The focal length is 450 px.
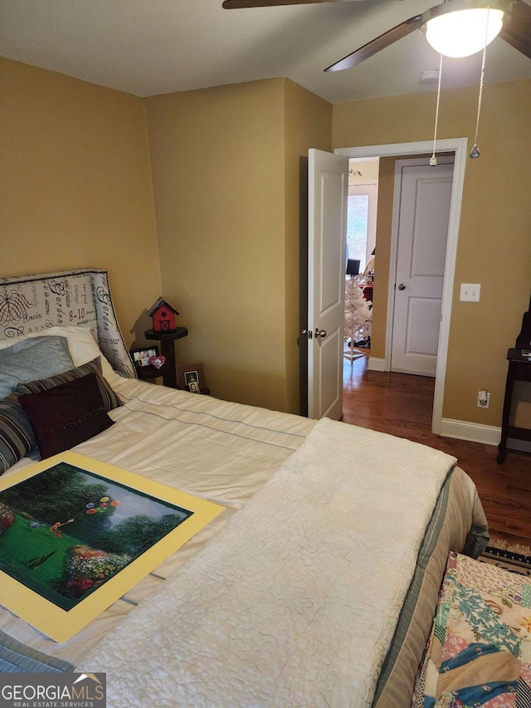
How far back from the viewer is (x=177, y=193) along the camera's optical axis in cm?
311

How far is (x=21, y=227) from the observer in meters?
2.39

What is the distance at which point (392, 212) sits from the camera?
14.6 feet

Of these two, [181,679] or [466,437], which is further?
[466,437]

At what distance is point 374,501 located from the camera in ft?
4.92

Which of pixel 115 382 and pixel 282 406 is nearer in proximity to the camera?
pixel 115 382

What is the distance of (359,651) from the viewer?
3.30 ft

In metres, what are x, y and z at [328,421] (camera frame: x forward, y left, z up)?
(2.01, -0.28, -0.30)

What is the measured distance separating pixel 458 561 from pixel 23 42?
2.73m

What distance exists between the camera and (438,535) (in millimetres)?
1451

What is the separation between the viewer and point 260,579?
120 cm

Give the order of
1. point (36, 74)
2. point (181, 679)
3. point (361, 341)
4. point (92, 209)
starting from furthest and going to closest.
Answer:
point (361, 341), point (92, 209), point (36, 74), point (181, 679)

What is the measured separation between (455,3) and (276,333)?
1.97 metres

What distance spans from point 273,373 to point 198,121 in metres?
1.68

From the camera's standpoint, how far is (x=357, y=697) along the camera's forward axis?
917 mm

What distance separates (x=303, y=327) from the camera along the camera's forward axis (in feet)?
10.6

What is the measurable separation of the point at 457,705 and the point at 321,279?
2322 millimetres

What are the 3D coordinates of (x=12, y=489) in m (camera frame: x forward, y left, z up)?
(1.66, 0.93, -0.50)

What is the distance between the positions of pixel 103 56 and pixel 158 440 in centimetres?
187

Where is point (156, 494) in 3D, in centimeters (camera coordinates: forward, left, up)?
(163, 39, -50)

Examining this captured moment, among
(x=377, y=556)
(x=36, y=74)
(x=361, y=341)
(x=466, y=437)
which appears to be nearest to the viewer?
(x=377, y=556)

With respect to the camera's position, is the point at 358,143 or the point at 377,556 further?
the point at 358,143

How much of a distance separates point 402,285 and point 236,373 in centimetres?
229
